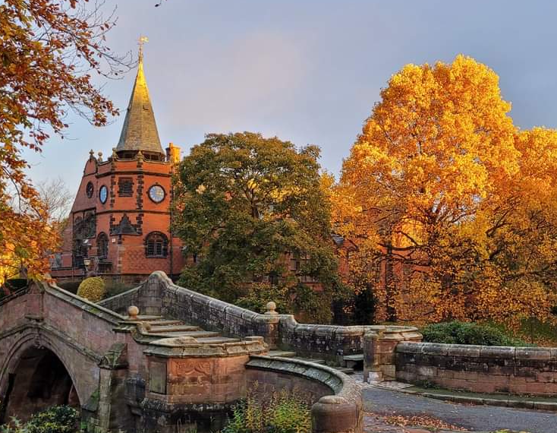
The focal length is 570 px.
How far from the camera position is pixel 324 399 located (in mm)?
6223

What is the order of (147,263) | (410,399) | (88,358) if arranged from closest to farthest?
(410,399) < (88,358) < (147,263)

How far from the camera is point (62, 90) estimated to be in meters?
7.72

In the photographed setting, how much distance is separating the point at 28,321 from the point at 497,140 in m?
18.4

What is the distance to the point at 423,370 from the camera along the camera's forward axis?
38.1 ft

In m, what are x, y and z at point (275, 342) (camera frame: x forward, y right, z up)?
(14.50, -0.06, -3.19)

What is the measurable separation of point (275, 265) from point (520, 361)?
44.0ft

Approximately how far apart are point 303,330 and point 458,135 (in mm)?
10959

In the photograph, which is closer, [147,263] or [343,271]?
[343,271]

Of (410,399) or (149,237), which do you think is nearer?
(410,399)

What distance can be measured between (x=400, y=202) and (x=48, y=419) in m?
13.8

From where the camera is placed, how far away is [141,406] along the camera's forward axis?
12504mm

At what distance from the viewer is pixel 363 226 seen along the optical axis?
2340 cm

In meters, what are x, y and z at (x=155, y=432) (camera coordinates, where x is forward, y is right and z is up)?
(11.62, -2.45, -4.33)

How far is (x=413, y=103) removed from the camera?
21974 mm

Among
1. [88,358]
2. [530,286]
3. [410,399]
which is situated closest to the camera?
[410,399]

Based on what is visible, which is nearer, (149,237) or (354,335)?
(354,335)

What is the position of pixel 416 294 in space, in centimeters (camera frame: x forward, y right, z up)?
(2175, 529, -298)

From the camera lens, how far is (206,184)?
24.2m

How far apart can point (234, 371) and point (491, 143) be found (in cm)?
1482

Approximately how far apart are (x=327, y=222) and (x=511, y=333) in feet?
27.5

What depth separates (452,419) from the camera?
8843 millimetres

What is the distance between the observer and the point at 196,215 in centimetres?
2370
